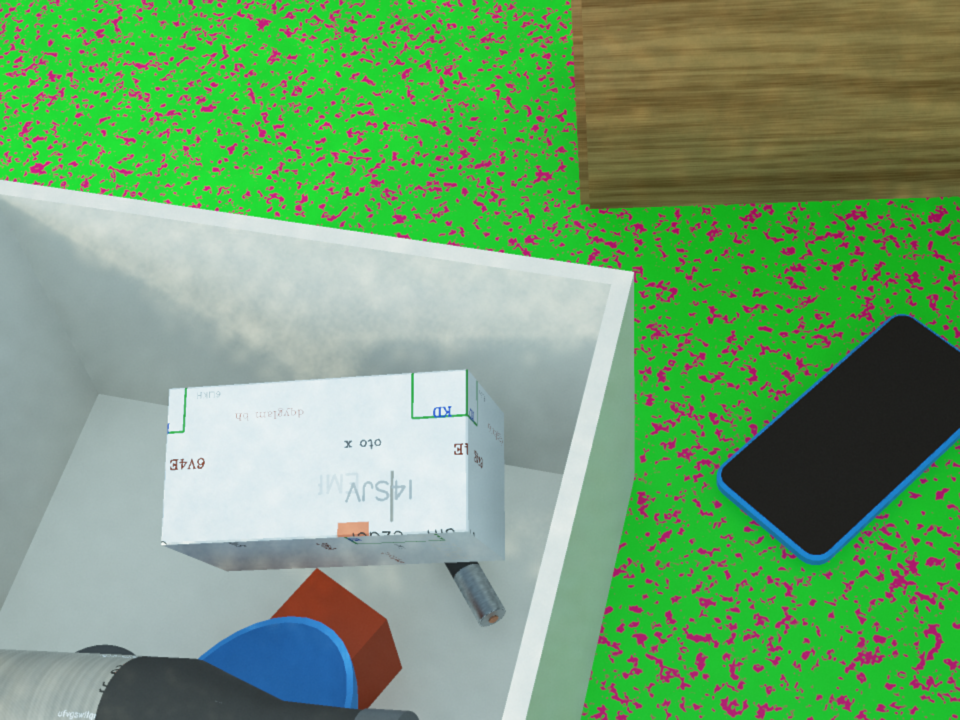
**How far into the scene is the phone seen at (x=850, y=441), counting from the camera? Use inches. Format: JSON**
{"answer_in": 30.5}

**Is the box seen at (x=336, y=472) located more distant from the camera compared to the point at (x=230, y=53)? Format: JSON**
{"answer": false}

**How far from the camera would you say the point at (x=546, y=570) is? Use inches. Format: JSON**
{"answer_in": 22.5}

